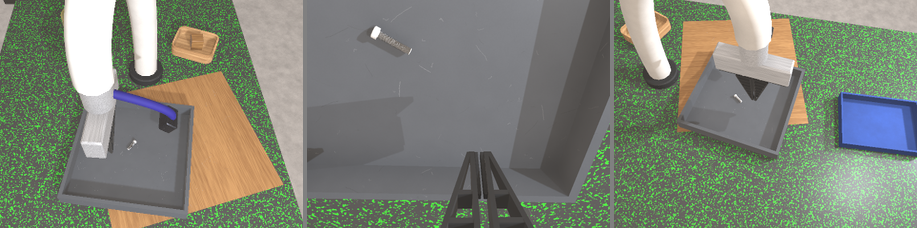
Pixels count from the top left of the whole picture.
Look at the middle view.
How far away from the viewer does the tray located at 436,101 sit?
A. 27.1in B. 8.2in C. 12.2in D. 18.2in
B. 8.2in
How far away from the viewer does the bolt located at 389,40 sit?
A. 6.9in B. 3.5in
A. 6.9in
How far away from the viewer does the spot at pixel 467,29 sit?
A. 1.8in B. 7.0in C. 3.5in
B. 7.0in
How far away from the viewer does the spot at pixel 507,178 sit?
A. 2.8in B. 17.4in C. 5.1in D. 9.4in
D. 9.4in
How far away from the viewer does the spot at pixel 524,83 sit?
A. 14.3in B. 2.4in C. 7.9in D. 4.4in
C. 7.9in
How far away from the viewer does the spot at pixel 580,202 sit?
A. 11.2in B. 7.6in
A. 11.2in
